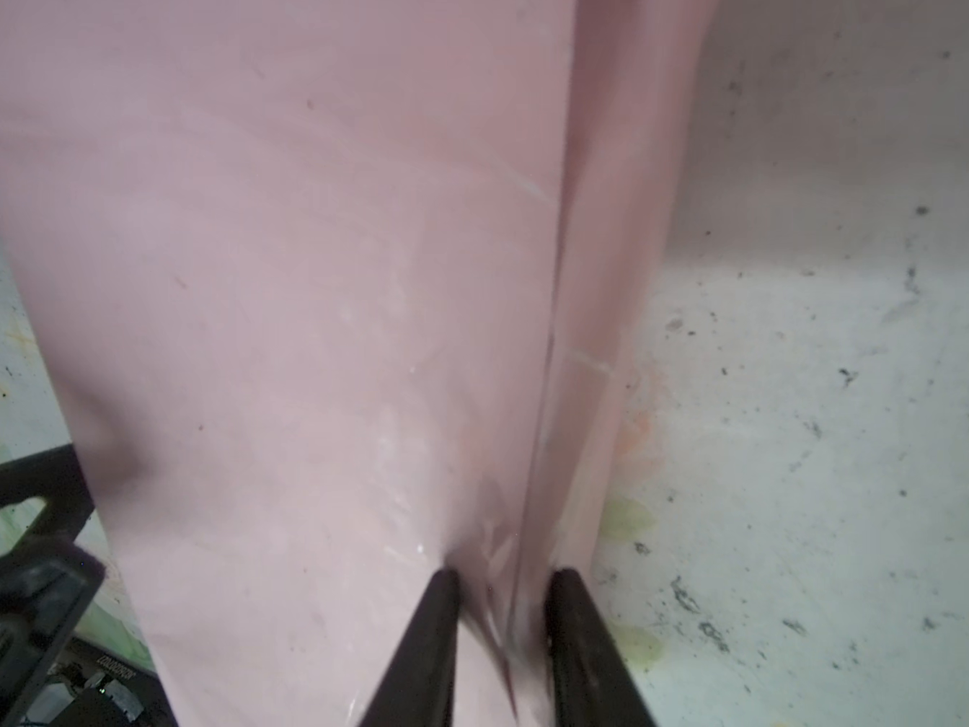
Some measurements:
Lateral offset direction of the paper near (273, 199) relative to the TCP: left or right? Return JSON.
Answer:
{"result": "left"}
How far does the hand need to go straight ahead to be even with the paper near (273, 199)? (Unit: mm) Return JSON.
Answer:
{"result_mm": 19}
